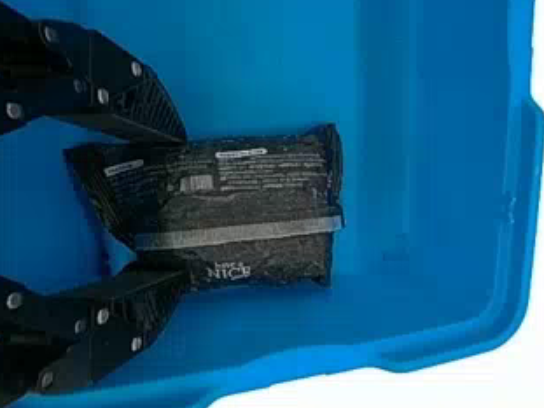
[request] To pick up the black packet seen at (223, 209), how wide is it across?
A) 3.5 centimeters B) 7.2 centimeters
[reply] B)
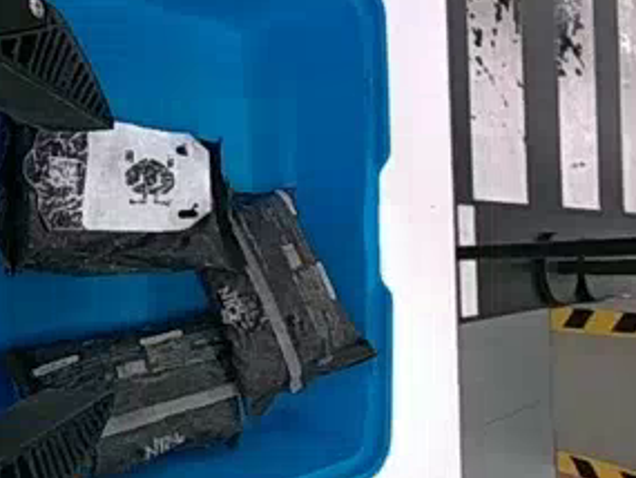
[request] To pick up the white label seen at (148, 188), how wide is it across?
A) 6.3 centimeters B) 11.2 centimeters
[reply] A)
